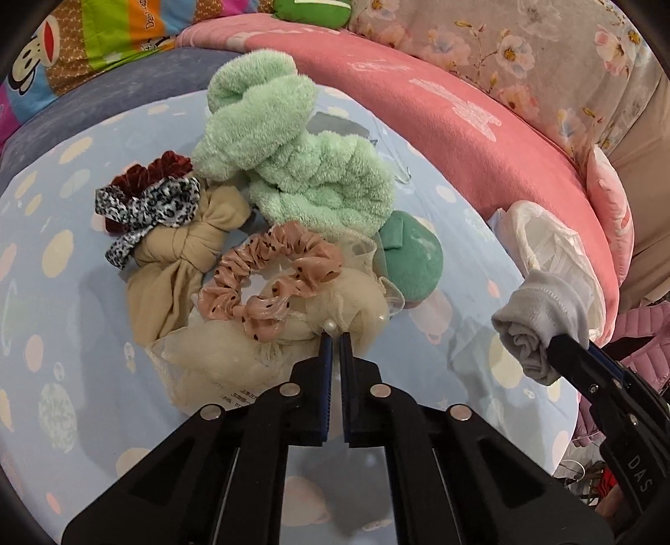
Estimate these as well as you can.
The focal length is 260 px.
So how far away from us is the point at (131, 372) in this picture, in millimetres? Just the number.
113

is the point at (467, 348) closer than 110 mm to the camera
no

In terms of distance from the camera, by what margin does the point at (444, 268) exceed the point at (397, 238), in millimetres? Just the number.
48

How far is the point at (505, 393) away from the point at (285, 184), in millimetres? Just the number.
236

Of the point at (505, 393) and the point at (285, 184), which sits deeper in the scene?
point at (505, 393)

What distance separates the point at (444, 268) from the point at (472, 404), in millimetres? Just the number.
120

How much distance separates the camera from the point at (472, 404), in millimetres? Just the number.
158

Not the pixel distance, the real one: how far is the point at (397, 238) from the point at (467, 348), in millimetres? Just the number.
106

